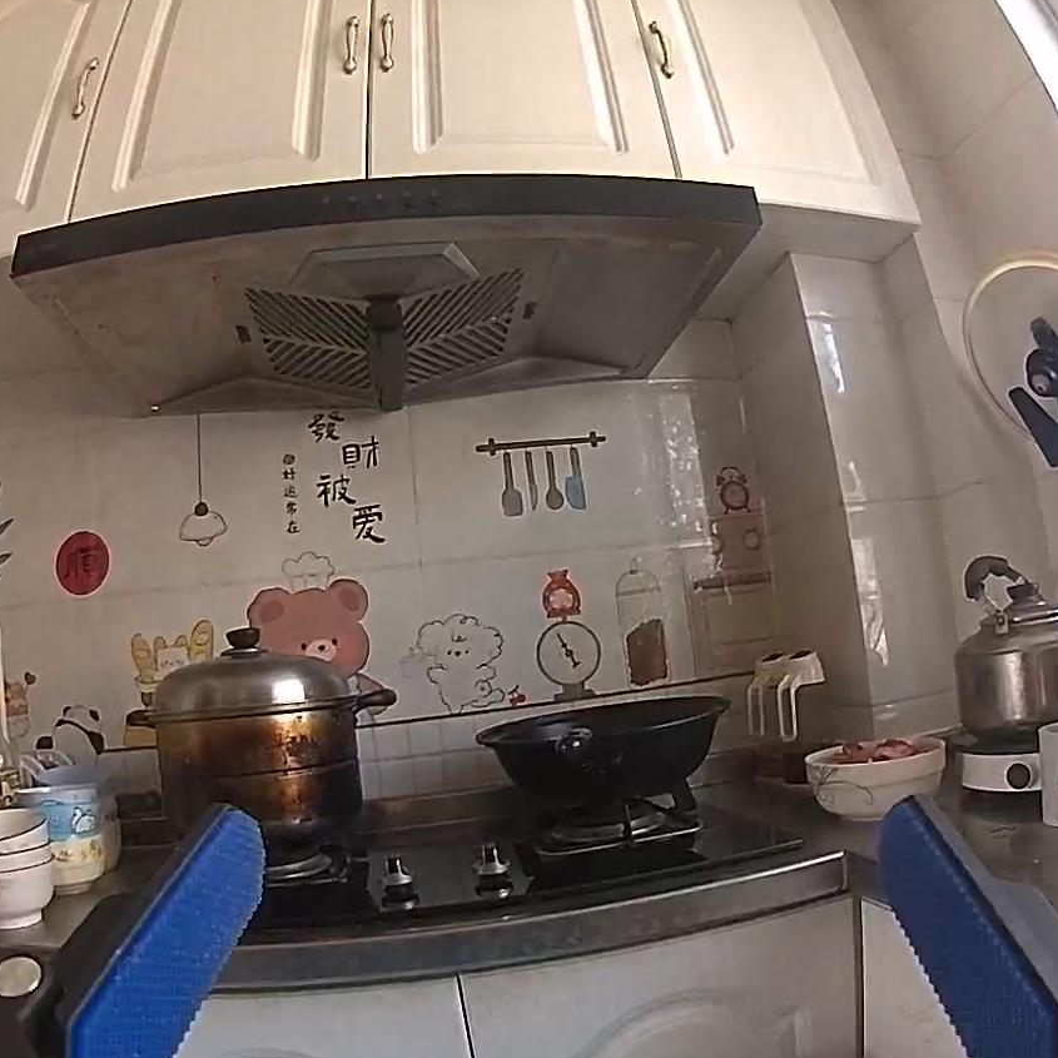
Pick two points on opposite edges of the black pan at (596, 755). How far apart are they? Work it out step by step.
Actual size: about 25.2 cm
Edges: (507, 773), (713, 731)
Size in pixels = sqrt((713 - 507)^2 + (773 - 731)^2) = 210 px
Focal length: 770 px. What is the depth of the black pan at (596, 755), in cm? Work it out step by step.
Depth = focal length * actual size / size in pixels = 770 * 25.2 / 210 = 92.4 cm
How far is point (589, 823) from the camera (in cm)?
91.3
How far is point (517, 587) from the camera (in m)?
1.236
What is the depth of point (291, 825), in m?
0.793
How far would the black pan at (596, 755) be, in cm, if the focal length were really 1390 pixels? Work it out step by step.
Depth = focal length * actual size / size in pixels = 1390 * 25.2 / 210 = 166.8 cm
